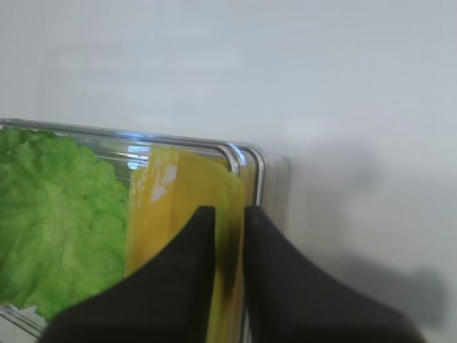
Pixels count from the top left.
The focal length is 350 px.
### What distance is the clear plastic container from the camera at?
Depth: 148 millimeters.

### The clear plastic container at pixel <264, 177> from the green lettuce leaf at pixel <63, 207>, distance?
Estimated: 146 millimeters.

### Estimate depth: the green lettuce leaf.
226 millimeters or so.

